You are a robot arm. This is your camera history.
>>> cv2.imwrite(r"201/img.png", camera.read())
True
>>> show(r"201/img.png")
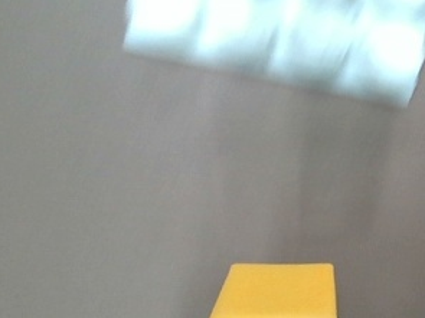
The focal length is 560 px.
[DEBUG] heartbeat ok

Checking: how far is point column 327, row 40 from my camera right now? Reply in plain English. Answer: It's 23.6 centimeters away.
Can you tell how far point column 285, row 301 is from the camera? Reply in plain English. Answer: About 14.4 centimeters from the camera.
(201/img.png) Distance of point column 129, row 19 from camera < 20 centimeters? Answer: Nope.
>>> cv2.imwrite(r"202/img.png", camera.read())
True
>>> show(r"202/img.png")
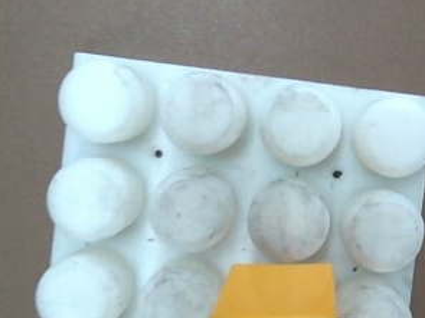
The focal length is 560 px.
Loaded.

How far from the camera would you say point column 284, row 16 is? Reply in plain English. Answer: It's roughly 20.0 centimeters from the lens.
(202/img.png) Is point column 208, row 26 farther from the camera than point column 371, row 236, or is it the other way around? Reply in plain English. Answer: Point column 208, row 26 sits farther back.
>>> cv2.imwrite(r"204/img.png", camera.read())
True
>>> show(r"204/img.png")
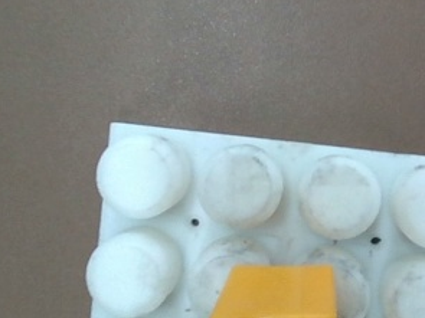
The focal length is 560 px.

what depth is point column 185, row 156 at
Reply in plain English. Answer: The camera is 19.3 centimeters from point column 185, row 156.
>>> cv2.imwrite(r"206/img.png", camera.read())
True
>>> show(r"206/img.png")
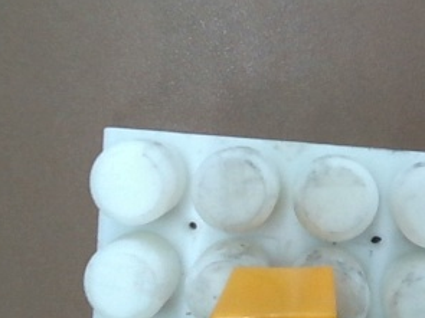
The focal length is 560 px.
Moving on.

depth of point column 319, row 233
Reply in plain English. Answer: It's about 17.0 centimeters away.
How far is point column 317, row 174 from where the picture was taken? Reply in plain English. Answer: It's 16.7 centimeters away.
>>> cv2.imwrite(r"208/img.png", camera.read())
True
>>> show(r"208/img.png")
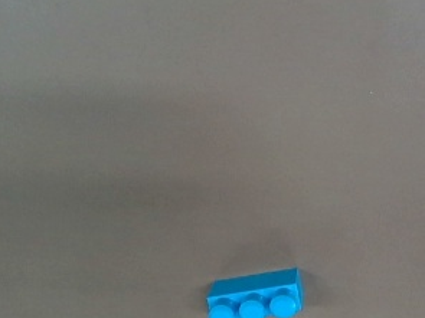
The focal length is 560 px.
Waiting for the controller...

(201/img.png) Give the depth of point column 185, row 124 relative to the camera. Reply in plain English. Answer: Close to 25.6 centimeters.
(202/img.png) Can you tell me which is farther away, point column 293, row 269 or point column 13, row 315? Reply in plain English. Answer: Point column 13, row 315 is further away.
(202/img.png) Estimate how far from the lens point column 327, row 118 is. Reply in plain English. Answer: It's roughly 17.3 centimeters from the lens.
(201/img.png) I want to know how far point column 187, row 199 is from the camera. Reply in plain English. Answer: That's 25.8 centimeters.
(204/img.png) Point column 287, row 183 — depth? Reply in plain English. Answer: It's 18.8 centimeters away.
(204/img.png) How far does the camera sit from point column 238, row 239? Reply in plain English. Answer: 18.6 centimeters or so.
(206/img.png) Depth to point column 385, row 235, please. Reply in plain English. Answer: It's roughly 18.1 centimeters from the lens.
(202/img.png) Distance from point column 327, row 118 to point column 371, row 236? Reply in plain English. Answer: Approximately 4.0 centimeters.
